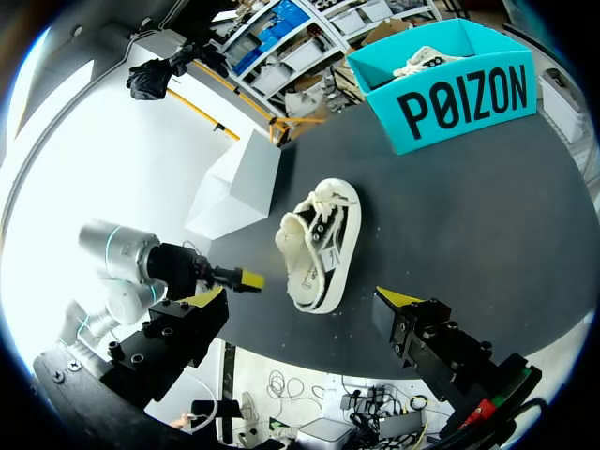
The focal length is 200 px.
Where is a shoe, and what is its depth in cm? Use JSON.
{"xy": [317, 234], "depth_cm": 31.4}
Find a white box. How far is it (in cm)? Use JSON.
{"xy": [309, 52], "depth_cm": 146.0}
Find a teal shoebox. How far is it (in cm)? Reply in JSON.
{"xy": [427, 116], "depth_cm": 25.7}
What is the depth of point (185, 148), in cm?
156.7
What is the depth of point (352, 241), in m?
0.304
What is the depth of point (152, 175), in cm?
132.0
